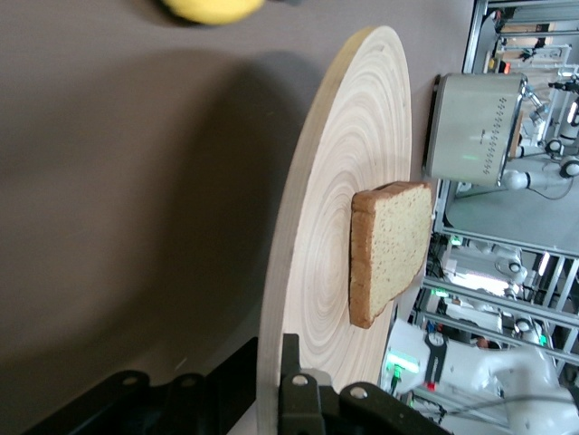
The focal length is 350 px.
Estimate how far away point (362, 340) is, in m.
0.302
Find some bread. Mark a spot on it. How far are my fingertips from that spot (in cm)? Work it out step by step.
Where the fingertips would meet: at (270, 354), depth ≈ 16.4 cm
Bread: at (393, 215), depth ≈ 26.7 cm
Forward = object depth − fingertip depth = 26.7 − 16.4 = 10.3 cm
Right of the fingertips ≈ 8.7 cm
Down from the fingertips ≈ -6.7 cm
Straight-line distance = √(forward² + right² + down²) = √(10.3² + 8.7² + (-6.7)²) = 15.1 cm
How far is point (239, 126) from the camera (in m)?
0.212
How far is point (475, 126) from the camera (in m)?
0.809
